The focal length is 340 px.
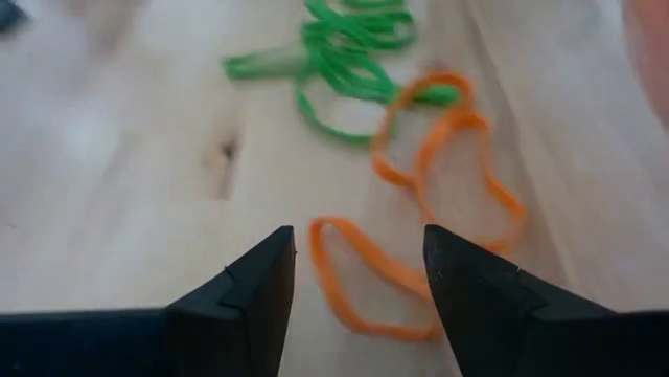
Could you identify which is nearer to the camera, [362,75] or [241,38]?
[362,75]

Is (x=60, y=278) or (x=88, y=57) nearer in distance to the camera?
(x=60, y=278)

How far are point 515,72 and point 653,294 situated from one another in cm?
12.2

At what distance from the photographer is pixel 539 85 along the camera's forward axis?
0.177 metres

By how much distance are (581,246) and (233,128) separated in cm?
15.4

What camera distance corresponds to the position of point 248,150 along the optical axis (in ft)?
0.510

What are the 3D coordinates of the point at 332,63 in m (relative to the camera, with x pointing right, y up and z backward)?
(0.000, 0.068, -0.187)

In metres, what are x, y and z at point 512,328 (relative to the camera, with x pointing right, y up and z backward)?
(0.034, -0.027, -0.064)

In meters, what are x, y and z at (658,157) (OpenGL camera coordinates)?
(0.143, 0.013, -0.148)

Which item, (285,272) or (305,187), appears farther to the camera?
(305,187)

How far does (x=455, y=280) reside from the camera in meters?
0.086

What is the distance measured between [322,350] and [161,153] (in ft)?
0.368

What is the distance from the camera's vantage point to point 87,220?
13.6cm

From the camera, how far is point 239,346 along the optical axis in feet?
0.188

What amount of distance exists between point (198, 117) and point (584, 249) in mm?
176

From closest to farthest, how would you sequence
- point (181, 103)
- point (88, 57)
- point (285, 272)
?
point (285, 272) → point (181, 103) → point (88, 57)

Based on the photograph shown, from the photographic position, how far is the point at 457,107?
0.163 m

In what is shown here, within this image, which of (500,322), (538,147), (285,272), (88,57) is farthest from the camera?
(88,57)

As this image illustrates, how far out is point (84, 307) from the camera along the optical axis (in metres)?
0.116

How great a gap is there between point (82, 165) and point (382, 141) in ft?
0.448

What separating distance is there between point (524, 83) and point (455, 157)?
0.070 metres

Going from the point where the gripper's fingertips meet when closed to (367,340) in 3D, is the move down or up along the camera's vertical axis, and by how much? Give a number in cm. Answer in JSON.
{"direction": "down", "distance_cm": 3.0}

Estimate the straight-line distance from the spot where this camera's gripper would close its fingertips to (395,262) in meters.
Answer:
0.019

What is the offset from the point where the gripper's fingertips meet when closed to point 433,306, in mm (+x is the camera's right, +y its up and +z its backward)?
(23, -21, -4)

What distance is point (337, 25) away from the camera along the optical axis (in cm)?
20.6

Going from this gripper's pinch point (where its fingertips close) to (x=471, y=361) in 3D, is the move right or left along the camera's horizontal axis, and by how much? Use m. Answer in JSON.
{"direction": "right", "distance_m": 0.022}

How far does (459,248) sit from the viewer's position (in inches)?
3.52
